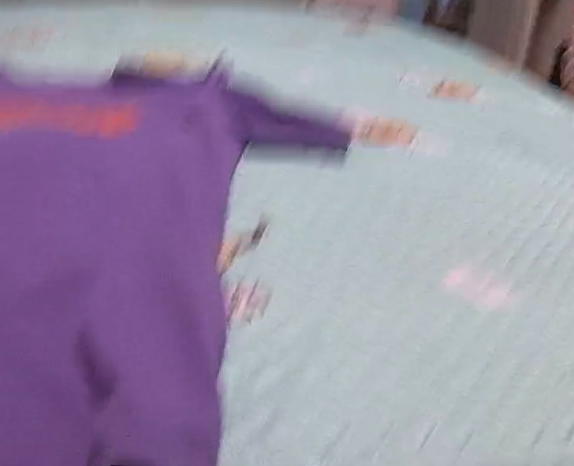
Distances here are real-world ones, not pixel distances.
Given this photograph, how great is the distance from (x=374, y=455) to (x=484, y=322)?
0.14 metres

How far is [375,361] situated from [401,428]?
4.6 cm

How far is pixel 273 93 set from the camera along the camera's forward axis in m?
0.75

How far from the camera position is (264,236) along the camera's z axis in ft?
1.23

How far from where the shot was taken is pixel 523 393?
268mm

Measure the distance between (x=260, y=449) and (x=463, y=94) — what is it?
2.906 feet

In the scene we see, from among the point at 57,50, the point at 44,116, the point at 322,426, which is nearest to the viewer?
the point at 322,426

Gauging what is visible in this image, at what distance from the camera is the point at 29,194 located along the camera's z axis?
0.35m

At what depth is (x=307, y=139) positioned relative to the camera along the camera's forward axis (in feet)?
1.74

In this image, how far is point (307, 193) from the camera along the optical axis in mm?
458

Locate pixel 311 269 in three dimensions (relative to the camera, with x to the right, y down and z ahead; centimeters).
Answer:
(1.5, 2.1, 34.8)

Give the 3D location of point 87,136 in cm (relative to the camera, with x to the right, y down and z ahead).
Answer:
(-16.7, -8.6, 47.7)

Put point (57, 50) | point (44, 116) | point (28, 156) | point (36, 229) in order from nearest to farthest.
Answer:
1. point (36, 229)
2. point (28, 156)
3. point (44, 116)
4. point (57, 50)

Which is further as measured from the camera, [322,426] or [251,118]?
[251,118]

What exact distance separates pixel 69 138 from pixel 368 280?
0.28m

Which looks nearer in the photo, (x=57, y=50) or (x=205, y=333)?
(x=205, y=333)

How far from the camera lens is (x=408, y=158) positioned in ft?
1.92

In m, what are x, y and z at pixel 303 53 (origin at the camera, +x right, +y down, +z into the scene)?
(0.035, -0.339, 1.065)

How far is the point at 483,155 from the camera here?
0.66 m

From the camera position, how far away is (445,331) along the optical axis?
0.31 meters

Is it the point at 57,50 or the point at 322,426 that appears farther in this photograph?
the point at 57,50

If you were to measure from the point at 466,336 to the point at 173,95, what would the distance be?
42.5 centimetres

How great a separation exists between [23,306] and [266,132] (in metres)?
0.31
